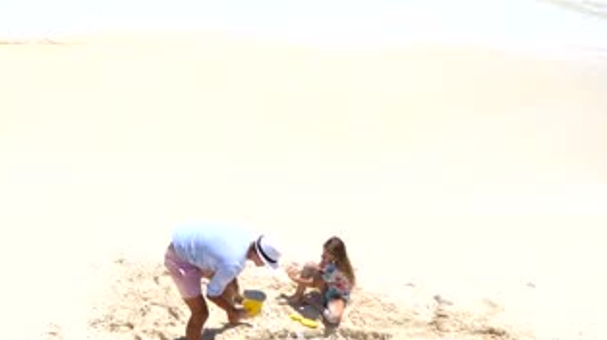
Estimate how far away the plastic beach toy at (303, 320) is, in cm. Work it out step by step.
Opposite edges: (289, 316), (319, 326)
True span ≈ 20.1 cm
Apparent span = √((319 - 289)² + (326 - 316)²) = 32 px
Focal length ≈ 910 px
Depth = focal length · true span / apparent span = 910 · 20.1 / 32 = 571.6 cm
